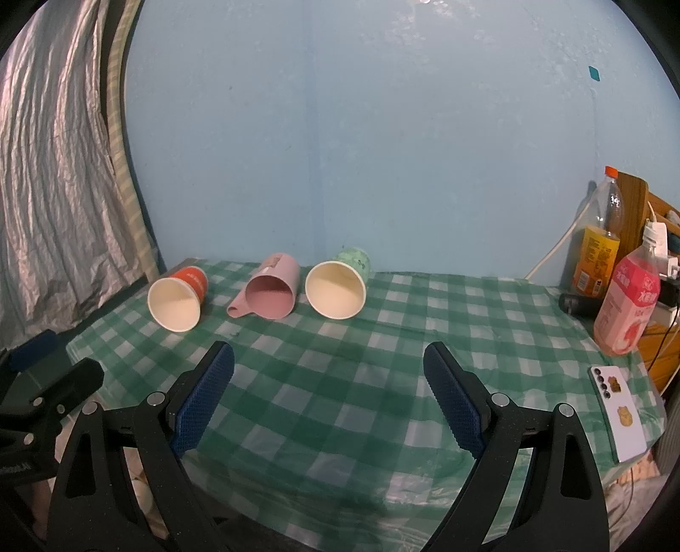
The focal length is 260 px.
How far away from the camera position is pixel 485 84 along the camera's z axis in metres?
0.287

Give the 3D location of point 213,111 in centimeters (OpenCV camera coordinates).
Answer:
(-24.4, -34.5, 43.0)

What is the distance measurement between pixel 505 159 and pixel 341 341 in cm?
39.9

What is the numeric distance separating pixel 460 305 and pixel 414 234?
152 millimetres

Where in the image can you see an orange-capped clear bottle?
(602, 246)

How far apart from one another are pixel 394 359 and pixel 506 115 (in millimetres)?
427

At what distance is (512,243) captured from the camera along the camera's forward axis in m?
0.403

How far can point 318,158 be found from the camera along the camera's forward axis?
1.422ft

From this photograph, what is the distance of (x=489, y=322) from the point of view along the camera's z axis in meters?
0.336

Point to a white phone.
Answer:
(619, 418)

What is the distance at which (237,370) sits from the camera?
0.283 meters

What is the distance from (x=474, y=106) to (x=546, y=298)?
36.3 centimetres

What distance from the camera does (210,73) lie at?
38.8 cm

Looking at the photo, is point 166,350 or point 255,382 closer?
point 255,382

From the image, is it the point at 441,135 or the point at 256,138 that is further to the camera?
the point at 256,138

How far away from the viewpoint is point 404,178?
0.412 metres

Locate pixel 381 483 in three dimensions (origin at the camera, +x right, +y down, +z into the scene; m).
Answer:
(0.041, 0.167, 0.162)

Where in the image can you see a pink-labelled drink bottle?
(629, 306)

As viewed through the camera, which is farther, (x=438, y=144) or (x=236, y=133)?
(x=236, y=133)

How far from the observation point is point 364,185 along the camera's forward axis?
0.436 m
